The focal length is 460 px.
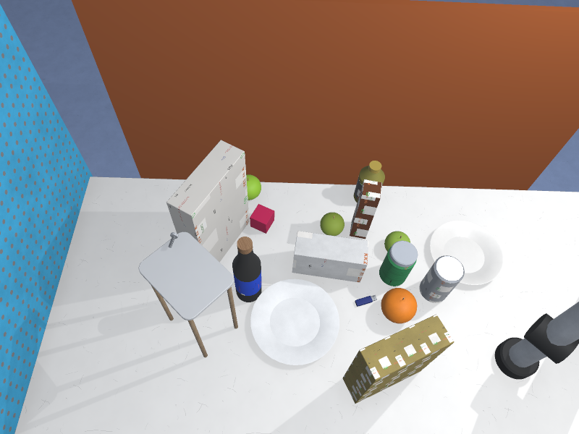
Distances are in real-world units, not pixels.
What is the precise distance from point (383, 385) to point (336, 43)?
86.3 centimetres

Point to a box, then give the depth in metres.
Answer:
(213, 200), 0.919 metres

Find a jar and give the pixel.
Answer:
(398, 263)

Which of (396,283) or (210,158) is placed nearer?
(210,158)

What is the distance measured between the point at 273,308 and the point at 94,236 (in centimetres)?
47.9

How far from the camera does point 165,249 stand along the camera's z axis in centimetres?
83.6

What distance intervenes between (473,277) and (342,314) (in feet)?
1.094

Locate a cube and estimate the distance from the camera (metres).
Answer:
(262, 218), 1.136 metres

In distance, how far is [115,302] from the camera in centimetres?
105.6

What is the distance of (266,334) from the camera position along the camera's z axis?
102.2cm

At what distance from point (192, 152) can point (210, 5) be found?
1.921 ft

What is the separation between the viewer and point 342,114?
1.467 m

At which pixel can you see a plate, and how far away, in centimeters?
(469, 249), 116.0 centimeters

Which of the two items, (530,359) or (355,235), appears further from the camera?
(355,235)

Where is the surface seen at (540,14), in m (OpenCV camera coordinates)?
(0.628, -0.507, 1.162)

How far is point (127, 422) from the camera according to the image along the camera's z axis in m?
0.927

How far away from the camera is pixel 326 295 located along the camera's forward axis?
107.1 cm

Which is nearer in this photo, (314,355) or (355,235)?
(314,355)

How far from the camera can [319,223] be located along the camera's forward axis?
1189 mm

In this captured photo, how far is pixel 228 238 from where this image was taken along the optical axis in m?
1.096

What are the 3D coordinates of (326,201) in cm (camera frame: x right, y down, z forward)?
(9.8, -4.1, 122.5)
